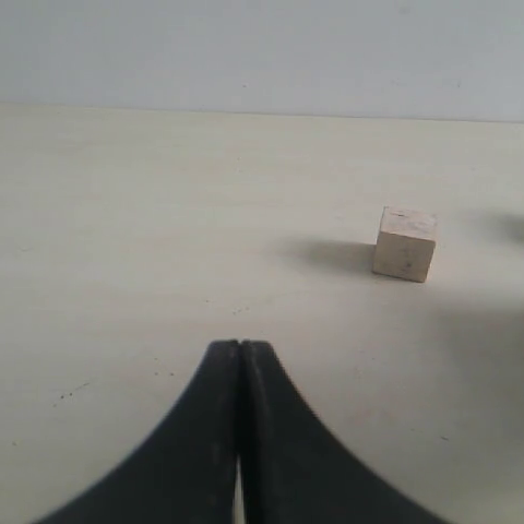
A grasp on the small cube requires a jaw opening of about 4.0 cm.
